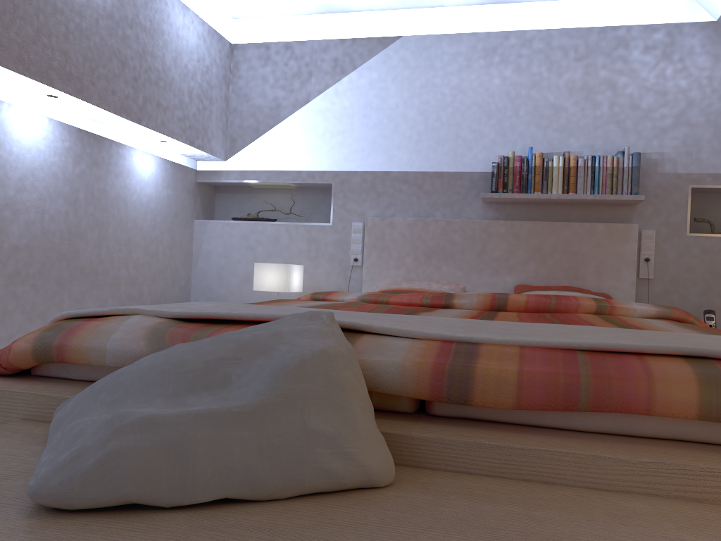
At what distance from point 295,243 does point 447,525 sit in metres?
3.58

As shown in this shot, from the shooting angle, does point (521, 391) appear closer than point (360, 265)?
Yes

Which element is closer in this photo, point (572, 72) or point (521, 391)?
point (521, 391)

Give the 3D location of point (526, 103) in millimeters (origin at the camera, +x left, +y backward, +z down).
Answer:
(-1042, -3922, -1046)

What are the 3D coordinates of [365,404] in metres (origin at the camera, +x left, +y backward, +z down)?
(-0.01, -0.97, 0.21)

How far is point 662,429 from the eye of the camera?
40.9 inches

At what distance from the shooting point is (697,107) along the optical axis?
3686 mm

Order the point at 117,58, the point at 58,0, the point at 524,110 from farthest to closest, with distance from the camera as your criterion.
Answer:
the point at 524,110 > the point at 117,58 > the point at 58,0

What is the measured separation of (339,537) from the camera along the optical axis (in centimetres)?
73

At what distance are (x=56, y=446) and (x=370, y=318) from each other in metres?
0.77

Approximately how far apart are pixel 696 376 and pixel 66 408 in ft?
3.32

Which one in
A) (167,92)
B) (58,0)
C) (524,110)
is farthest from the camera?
(524,110)

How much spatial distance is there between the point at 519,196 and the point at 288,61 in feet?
6.10

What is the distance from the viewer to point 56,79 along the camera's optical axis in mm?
2783

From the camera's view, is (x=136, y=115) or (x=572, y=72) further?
(x=572, y=72)

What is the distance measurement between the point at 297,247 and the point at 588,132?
6.57 feet

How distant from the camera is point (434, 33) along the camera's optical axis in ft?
13.4

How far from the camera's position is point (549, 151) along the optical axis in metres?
3.88

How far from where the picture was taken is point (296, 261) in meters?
4.27

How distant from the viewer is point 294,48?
4305 millimetres

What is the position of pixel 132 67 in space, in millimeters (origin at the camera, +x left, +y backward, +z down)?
(1210, -3317, -1075)

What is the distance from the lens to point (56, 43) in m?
2.77

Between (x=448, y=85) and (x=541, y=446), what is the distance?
3.42m
